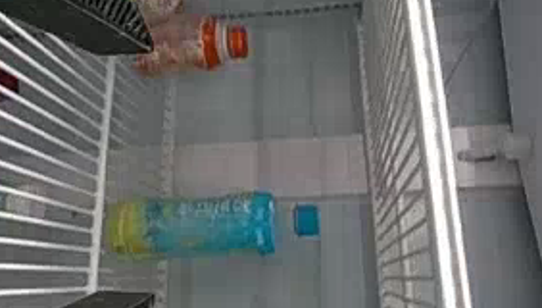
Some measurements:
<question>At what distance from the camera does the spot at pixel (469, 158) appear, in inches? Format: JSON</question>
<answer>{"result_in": 20.7}</answer>
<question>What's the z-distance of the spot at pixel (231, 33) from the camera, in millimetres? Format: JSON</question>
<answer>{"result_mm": 479}</answer>
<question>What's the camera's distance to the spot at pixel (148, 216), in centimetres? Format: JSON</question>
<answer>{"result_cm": 40.7}</answer>
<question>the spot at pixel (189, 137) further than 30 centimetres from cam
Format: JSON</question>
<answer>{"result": true}</answer>
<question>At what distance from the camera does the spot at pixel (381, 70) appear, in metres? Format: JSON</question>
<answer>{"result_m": 0.419}</answer>
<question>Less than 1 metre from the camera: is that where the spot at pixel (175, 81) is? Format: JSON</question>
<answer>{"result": true}</answer>
